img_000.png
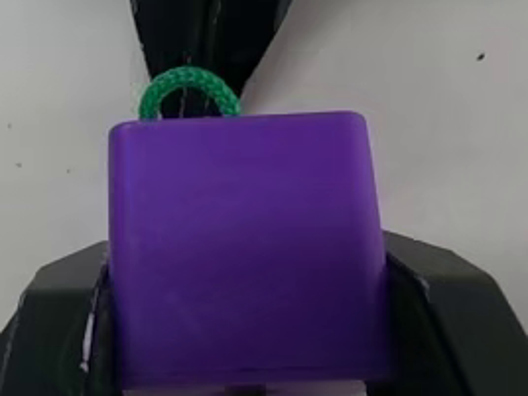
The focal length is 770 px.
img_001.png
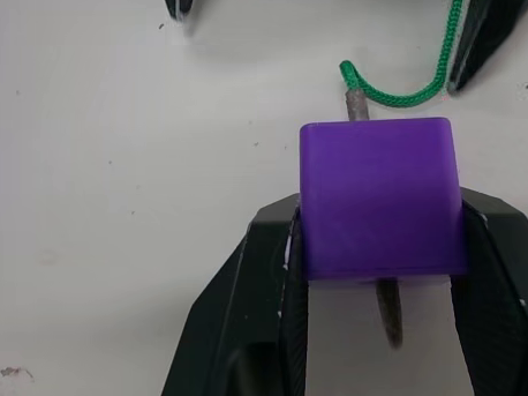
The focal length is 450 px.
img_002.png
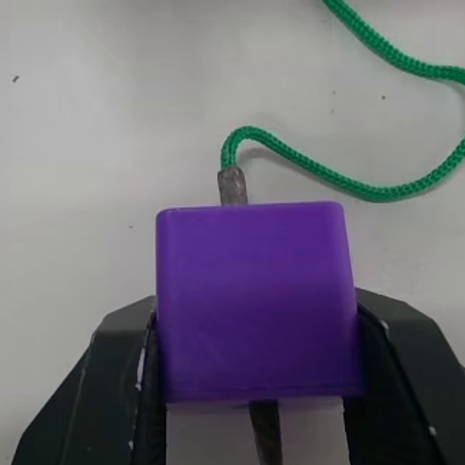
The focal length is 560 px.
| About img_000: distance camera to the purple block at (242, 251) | 79 mm. |
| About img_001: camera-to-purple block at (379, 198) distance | 80 mm. |
